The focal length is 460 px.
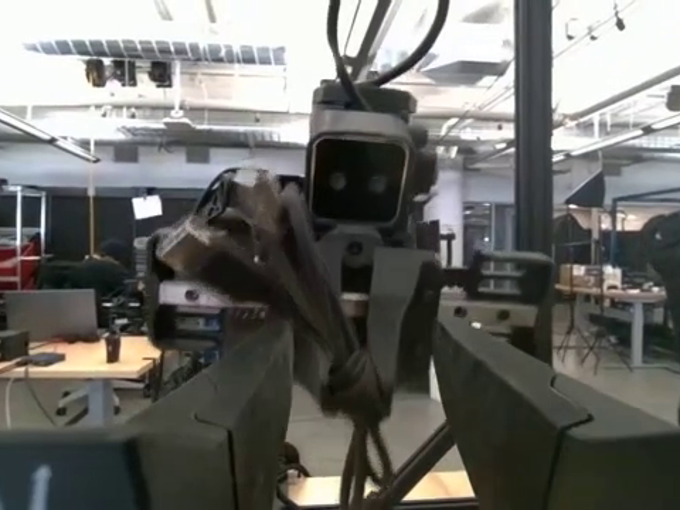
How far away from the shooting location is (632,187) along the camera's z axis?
487.5 centimetres

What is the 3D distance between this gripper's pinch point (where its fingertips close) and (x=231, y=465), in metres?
0.056

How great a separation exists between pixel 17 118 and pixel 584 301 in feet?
19.884

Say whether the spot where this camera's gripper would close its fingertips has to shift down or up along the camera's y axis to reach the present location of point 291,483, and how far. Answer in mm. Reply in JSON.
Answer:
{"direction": "down", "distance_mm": 321}

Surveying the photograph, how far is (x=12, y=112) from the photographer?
13.970 feet

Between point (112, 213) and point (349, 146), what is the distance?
4857 millimetres

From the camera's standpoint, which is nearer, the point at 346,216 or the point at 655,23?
the point at 346,216

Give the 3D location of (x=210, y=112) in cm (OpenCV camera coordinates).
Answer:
(-129.5, -141.9, 453.6)

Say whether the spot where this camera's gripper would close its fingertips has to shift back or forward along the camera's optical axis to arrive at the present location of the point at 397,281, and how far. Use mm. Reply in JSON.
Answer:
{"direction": "forward", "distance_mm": 75}

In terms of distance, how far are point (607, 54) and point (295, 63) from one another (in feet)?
8.389

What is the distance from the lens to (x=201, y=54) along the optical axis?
145.15 inches

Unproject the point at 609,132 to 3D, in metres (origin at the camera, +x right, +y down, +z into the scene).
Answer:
(2.791, -1.267, 4.808)

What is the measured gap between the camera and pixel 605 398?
0.222 feet

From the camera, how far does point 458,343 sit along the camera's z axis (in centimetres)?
9.1

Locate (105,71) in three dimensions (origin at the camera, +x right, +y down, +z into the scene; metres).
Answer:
(-2.088, -1.633, 3.998)

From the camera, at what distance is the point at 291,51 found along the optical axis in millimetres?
3734

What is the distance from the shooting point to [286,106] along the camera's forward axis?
4.368 m

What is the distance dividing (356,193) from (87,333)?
2146mm

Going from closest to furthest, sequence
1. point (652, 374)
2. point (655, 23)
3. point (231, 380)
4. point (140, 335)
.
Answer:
point (231, 380)
point (140, 335)
point (655, 23)
point (652, 374)

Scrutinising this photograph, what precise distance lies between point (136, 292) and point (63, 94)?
119.76 inches

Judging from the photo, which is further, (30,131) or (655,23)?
(30,131)

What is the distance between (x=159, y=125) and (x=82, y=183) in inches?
37.87

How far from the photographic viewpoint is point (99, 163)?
4.565 m

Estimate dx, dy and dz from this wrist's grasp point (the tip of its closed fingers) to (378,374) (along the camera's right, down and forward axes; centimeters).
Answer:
(0.5, 1.6, 3.0)

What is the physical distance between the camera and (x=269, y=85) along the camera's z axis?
4307 millimetres

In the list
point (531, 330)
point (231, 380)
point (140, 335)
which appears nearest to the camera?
point (231, 380)
